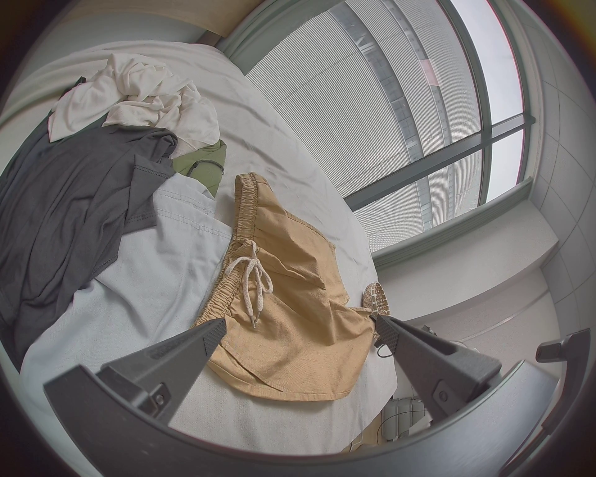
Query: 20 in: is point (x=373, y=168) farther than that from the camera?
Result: yes
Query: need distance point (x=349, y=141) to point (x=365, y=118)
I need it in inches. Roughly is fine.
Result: about 8 in
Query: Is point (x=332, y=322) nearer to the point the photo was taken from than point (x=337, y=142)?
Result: yes
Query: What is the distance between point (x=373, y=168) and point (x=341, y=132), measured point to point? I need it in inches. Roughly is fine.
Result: about 17 in
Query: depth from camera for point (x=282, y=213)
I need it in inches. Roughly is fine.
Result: about 11 in
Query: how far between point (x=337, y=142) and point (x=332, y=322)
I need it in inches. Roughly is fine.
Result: about 48 in
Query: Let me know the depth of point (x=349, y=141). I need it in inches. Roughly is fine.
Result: about 43 in
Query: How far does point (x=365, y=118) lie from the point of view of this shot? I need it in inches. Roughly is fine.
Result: about 37 in
